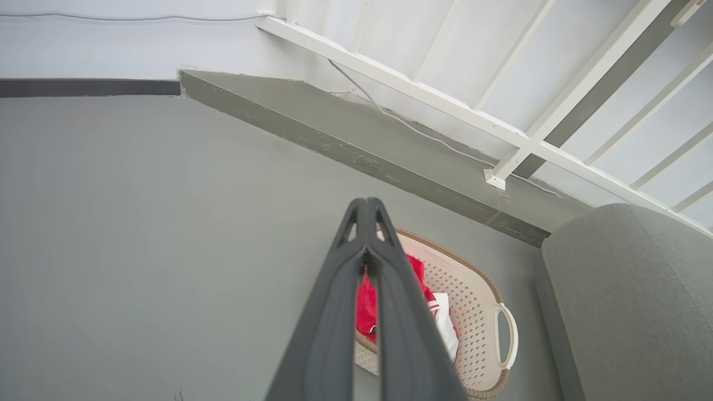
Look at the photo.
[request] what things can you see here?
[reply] i can see a basket with red and white cloth, a grey padded piece of furniture, a white railing, a thin cable, a raised grey ledge and the dark gripper.
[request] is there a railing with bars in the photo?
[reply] yes, there is.
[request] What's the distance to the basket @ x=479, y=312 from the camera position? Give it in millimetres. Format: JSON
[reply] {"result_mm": 508}
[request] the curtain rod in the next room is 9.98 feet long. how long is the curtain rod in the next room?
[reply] the curtain rod is 9.98 feet long.
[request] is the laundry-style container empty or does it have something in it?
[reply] it has some red and white fabric in it.
